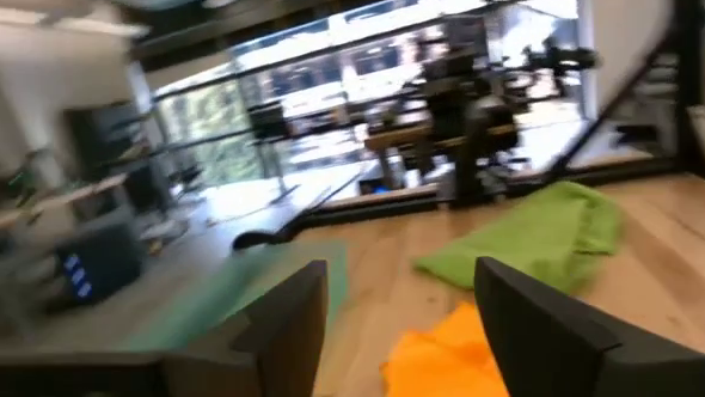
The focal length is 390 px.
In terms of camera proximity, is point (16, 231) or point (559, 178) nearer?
point (559, 178)

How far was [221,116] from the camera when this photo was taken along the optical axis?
448.3 centimetres

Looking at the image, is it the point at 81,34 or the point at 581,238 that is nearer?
the point at 581,238

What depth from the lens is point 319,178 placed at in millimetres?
4067

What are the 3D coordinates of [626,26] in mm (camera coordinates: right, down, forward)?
(2097, -1310, 2899)

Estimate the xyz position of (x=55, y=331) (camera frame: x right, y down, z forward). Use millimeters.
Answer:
(-2098, 944, 2743)

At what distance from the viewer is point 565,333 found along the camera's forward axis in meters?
0.063

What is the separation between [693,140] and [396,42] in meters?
3.496

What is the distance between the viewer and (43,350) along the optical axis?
249.5 cm

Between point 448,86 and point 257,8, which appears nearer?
point 448,86

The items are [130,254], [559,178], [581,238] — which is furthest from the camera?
[130,254]

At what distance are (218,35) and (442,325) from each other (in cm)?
455.7

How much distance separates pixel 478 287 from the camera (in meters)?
0.101

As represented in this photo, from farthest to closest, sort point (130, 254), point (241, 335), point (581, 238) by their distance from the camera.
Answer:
point (130, 254), point (581, 238), point (241, 335)

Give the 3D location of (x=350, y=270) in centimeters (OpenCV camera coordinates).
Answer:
(-0.2, 11.0, 58.6)

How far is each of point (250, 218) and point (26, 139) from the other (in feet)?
6.745

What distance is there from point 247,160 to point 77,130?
1.661m

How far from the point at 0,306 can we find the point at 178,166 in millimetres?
2245

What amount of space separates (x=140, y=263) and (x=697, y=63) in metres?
3.939

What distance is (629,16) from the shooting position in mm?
2886

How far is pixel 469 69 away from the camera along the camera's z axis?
59.5cm

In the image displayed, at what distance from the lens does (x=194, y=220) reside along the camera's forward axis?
4.355 metres

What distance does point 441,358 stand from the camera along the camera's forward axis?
0.335 m
